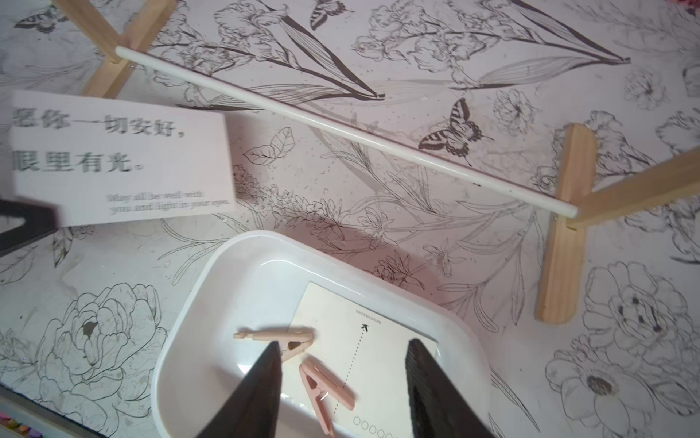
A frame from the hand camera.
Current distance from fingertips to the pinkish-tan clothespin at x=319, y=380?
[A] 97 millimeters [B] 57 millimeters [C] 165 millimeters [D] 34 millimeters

C

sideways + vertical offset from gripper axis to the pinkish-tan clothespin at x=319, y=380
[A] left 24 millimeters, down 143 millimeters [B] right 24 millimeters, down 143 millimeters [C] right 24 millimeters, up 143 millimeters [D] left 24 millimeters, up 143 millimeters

A

